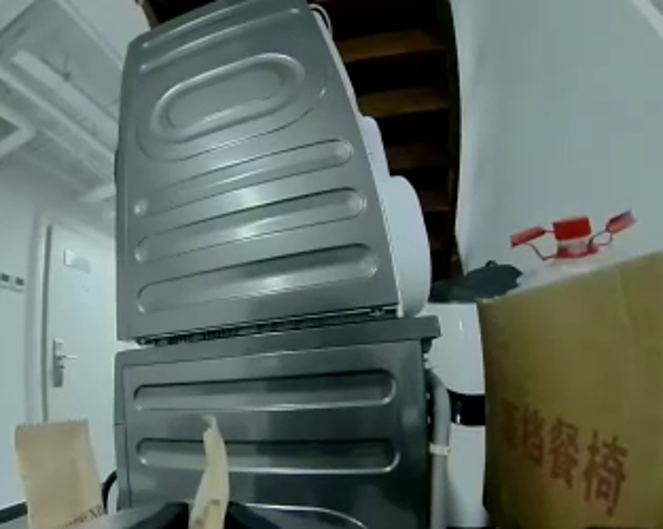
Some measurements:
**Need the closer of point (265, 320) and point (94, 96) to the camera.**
point (265, 320)

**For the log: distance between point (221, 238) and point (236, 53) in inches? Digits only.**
16.6

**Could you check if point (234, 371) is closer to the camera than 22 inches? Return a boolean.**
True

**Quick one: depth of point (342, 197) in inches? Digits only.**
20.3

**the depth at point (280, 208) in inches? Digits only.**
20.2

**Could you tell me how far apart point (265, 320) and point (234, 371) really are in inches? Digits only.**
3.5

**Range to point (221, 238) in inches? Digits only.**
19.8

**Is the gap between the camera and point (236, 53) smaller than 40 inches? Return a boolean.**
True

